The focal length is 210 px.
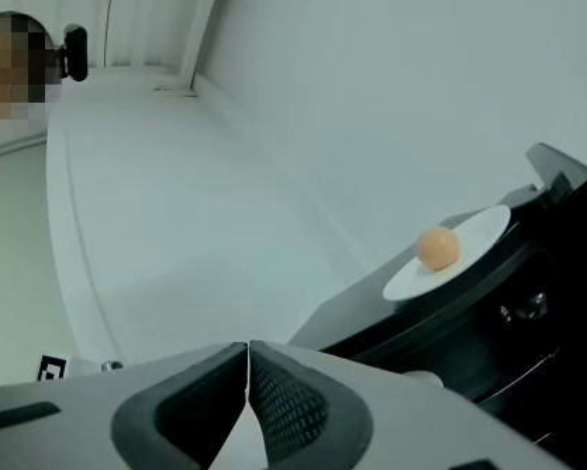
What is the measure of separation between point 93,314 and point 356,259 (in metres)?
0.964

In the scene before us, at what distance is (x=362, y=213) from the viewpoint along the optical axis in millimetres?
862

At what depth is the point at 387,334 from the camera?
0.190 meters

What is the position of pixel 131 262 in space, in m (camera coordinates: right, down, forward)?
(-0.492, 0.084, 0.530)

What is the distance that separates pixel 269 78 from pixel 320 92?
12.27 inches

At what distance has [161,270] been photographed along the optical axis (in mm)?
574

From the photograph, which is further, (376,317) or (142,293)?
(142,293)

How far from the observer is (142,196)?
66.3 centimetres

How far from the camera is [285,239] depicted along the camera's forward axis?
0.943m

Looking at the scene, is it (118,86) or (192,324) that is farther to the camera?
(118,86)

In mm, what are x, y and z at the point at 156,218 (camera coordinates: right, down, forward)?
(-481, -61, 655)

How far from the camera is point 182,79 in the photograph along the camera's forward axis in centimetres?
114.6

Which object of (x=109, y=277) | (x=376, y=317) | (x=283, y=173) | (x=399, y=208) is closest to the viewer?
(x=376, y=317)

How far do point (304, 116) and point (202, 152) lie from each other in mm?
529

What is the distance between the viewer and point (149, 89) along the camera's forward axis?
104.8 centimetres

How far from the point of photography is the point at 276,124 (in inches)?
38.72

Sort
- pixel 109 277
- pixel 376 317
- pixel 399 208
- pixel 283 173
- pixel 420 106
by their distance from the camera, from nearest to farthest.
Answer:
pixel 376 317
pixel 109 277
pixel 420 106
pixel 399 208
pixel 283 173

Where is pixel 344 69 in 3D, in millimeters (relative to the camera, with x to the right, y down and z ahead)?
(215, -630, 706)

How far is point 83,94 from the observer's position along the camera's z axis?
2.387 ft

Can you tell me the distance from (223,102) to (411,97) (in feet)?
3.407

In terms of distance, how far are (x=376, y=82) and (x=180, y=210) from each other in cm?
86.0

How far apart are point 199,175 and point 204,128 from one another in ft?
1.374

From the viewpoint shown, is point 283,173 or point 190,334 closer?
point 190,334
